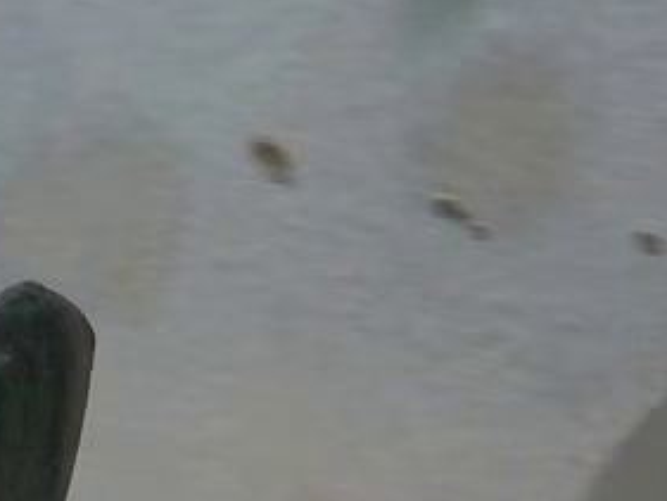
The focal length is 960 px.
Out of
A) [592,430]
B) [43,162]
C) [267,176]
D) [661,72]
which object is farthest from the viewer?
[43,162]

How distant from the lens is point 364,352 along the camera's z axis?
15.8 centimetres

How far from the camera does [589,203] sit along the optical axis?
0.404 ft

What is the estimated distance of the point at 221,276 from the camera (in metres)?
0.175

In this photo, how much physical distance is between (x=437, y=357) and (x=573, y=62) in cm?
5.0

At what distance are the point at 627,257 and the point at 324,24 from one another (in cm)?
5.5

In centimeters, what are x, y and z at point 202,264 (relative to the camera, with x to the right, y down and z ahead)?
(-2.4, 0.3, 17.7)

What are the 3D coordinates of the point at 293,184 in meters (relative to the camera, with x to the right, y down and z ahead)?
(-0.007, -0.011, 0.156)

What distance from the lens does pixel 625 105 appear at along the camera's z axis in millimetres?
117

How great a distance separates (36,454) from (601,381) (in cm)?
7.8

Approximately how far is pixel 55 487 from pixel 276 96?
0.080 m

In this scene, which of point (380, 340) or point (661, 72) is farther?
point (380, 340)

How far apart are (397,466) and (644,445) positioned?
46 mm

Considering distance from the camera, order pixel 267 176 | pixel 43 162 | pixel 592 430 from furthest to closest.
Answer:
1. pixel 43 162
2. pixel 267 176
3. pixel 592 430

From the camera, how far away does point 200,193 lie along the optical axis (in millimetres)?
171

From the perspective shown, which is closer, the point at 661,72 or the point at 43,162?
the point at 661,72

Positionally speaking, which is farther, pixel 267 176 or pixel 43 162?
pixel 43 162

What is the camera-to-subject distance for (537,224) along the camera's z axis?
0.129 m

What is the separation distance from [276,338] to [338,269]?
0.023 meters

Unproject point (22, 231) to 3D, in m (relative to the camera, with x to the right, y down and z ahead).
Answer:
(-0.070, -0.004, 0.212)

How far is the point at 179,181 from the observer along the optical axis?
17.4cm

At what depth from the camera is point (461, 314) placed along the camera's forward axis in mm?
142

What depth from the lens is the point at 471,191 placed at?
0.134 meters
